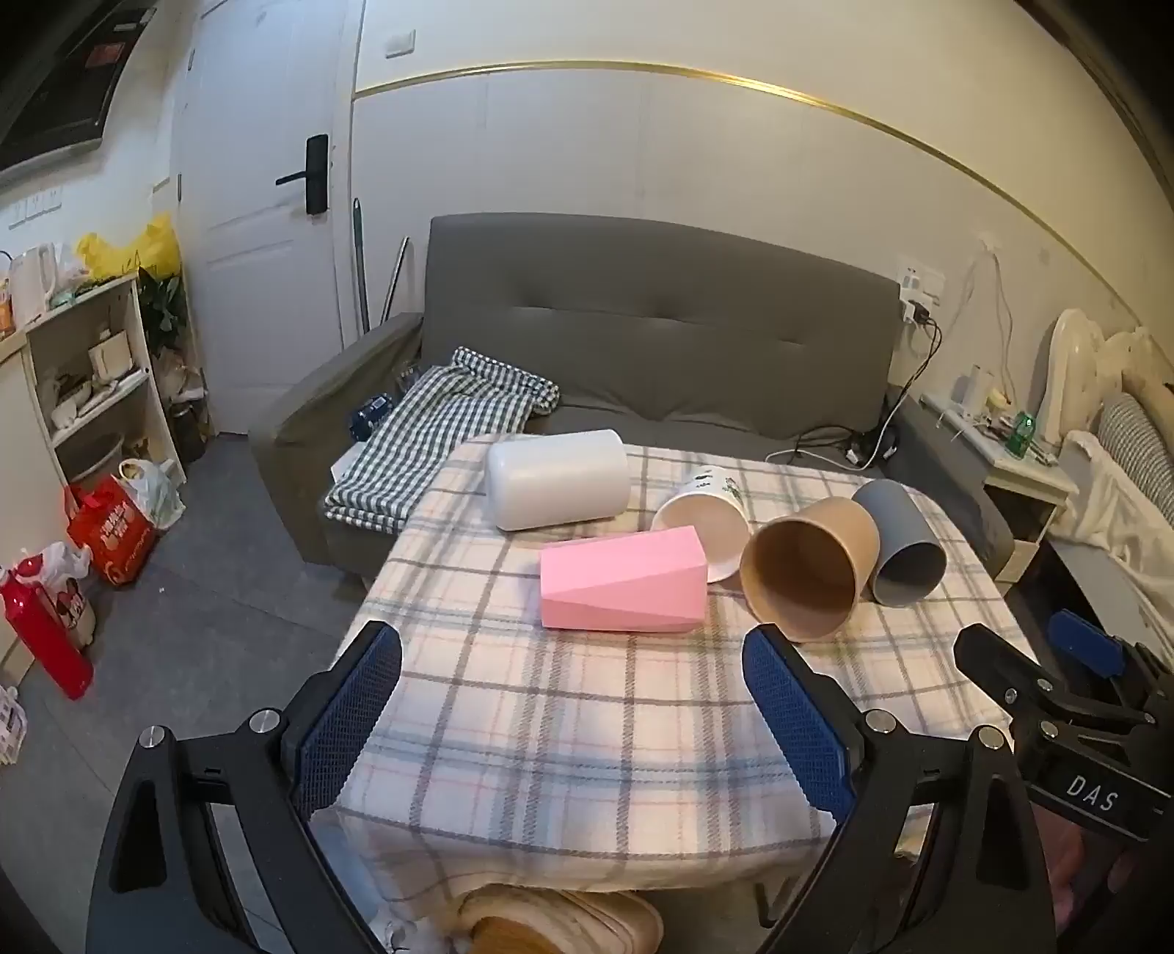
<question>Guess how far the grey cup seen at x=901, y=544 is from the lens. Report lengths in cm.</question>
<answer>Roughly 27.3 centimeters from the viewpoint.</answer>
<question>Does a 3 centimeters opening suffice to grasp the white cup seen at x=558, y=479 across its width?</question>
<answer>No</answer>
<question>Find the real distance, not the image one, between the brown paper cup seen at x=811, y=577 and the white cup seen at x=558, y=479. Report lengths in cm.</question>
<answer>It's about 21.7 centimeters.</answer>
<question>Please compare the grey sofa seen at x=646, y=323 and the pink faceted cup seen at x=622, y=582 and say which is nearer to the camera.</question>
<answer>Should be the pink faceted cup.</answer>
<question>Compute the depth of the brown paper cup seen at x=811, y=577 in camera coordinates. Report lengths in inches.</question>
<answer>12.8 inches, roughly.</answer>
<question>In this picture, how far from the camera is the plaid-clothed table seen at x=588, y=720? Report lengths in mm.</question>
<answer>It's roughly 227 millimeters from the lens.</answer>
